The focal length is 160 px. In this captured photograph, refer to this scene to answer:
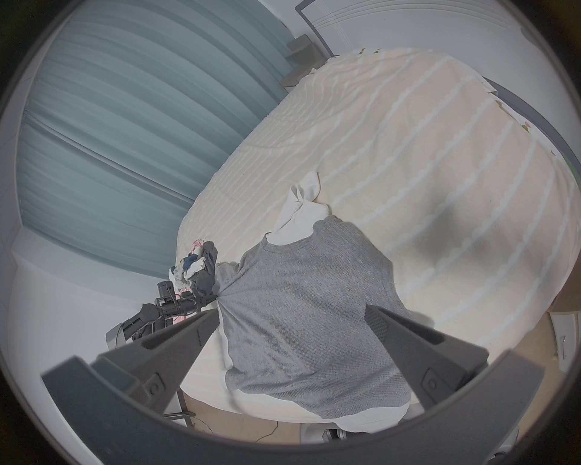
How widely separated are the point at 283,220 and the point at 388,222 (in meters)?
0.264

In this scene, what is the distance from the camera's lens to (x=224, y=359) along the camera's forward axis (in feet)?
1.429

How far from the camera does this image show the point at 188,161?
1.179m

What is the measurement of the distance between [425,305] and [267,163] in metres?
0.708

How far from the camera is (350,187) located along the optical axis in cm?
34.5

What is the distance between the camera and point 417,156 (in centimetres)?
24.6

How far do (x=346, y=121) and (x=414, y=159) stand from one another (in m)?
0.239

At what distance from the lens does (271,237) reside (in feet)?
1.452

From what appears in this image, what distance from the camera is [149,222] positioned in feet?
4.462

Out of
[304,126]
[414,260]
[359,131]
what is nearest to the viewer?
[414,260]

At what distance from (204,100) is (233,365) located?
1.617 metres

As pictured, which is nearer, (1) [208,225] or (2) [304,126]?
(2) [304,126]

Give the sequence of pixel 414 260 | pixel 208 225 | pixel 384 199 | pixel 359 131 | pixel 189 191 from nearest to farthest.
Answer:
pixel 414 260
pixel 384 199
pixel 359 131
pixel 208 225
pixel 189 191

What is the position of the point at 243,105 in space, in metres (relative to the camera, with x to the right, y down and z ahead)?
(-0.388, -1.047, 1.041)

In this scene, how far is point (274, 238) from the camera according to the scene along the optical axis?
435 mm

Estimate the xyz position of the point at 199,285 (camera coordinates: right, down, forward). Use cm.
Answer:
(-38.4, 22.6, 58.8)

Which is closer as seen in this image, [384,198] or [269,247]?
[384,198]

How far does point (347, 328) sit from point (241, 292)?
1.078 ft

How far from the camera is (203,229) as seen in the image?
2.969 ft

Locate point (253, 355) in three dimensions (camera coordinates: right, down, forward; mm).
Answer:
(-101, 342, 359)

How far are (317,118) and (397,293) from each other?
60.4 cm

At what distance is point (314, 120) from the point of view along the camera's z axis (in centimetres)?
51.1

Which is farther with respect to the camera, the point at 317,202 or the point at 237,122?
the point at 237,122
